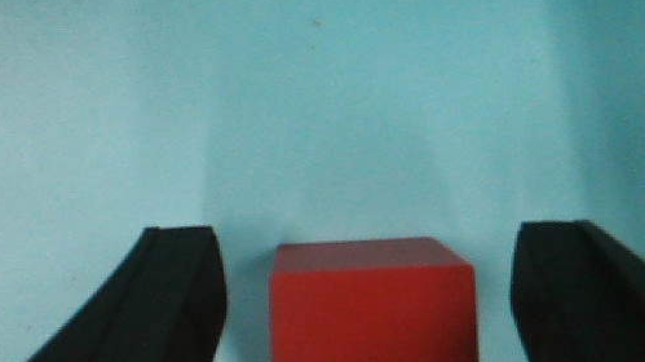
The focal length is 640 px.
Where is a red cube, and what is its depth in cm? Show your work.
Position in the image: (375, 317)
Edges: (272, 339), (476, 331)
Size in pixels = √((476 − 272)² + (339 − 331)²) = 204 px
Actual size ≈ 3.6 cm
Distance = focal length × actual size / size in pixels = 640 × 3.6 / 204 = 11.3 cm
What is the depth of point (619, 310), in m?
0.088
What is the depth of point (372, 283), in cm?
11.2
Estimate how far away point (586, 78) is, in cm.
15.6
